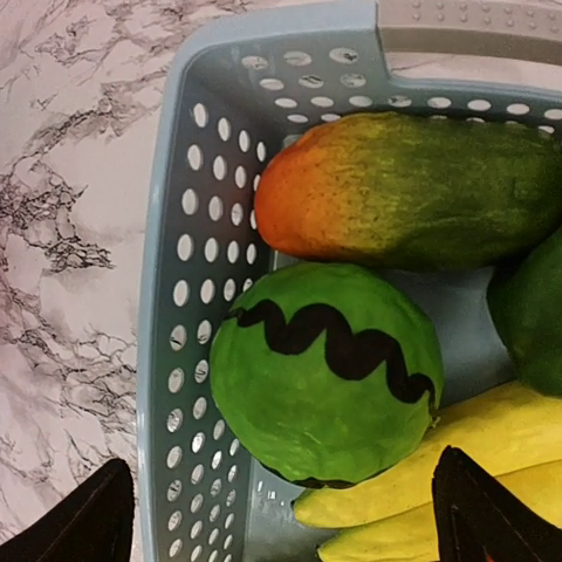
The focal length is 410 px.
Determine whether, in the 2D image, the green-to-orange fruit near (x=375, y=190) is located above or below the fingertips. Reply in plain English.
In the 2D image, the green-to-orange fruit near (x=375, y=190) is above the fingertips.

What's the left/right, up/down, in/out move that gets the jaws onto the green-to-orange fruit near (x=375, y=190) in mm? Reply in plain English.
To bring the fingertips to the green-to-orange fruit near (x=375, y=190), the gripper must move 30 mm to the right, 59 mm up and 61 mm forward.

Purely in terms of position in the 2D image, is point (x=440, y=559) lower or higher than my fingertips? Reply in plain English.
In the 2D image, point (x=440, y=559) appears lower than the fingertips.

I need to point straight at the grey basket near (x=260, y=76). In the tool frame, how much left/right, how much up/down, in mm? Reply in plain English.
The in-plane displacement from the gripper axis to the grey basket near (x=260, y=76) amounts to 6 mm to the left and 94 mm up.

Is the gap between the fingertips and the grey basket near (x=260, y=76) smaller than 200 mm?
yes

